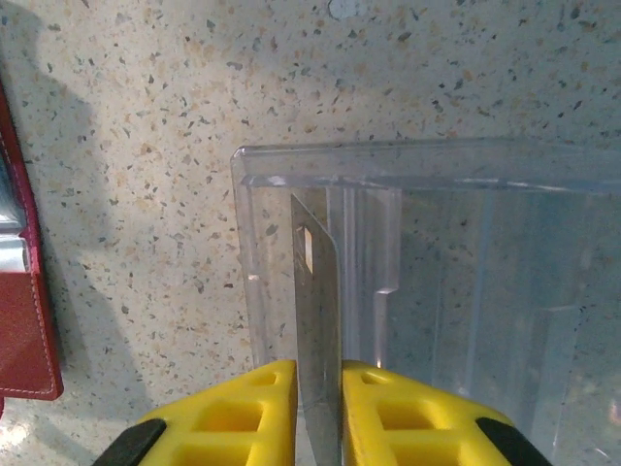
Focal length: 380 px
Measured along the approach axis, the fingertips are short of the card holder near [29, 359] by 5.1 cm.
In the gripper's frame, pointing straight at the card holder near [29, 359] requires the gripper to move down.
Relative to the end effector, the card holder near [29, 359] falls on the left.
